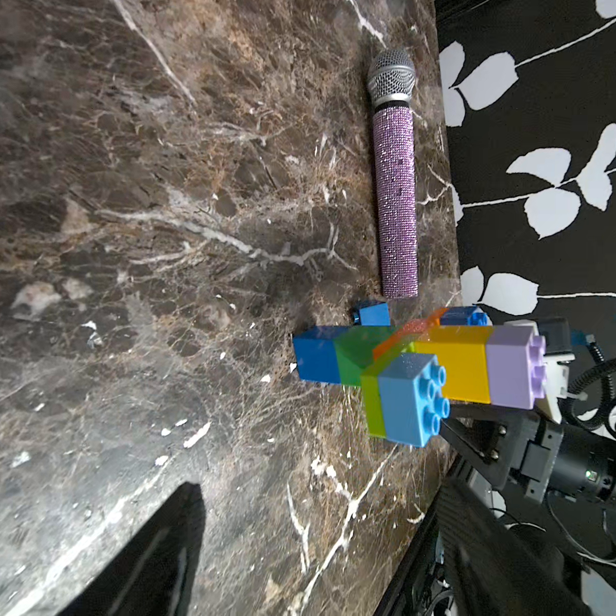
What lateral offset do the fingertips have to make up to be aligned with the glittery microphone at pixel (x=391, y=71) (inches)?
Right 3 inches
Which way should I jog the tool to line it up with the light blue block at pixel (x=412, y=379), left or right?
Right
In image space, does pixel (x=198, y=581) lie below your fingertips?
Yes
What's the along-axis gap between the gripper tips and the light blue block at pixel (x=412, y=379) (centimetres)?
6 centimetres
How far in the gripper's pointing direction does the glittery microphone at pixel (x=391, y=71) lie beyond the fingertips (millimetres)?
339 millimetres
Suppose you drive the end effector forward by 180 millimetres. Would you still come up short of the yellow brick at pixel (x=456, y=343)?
No
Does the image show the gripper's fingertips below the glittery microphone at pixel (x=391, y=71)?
Yes
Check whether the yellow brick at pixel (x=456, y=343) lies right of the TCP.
Yes
